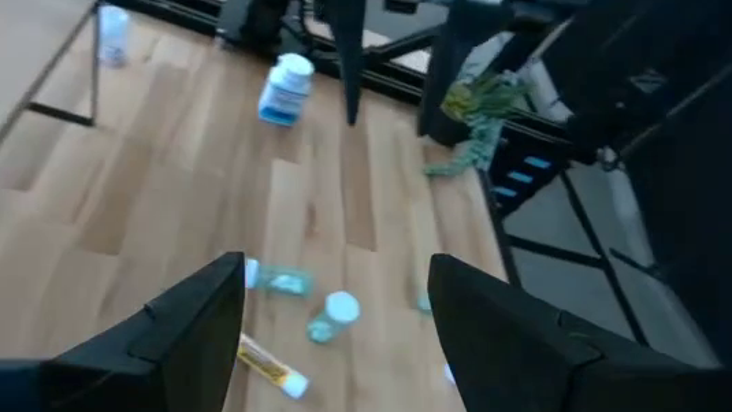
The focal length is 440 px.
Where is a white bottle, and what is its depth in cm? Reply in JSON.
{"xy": [282, 97], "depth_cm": 54.6}
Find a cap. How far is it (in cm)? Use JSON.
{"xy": [344, 308], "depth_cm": 37.5}
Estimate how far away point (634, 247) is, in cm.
224.7
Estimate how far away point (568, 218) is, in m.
2.211
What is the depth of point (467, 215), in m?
0.604
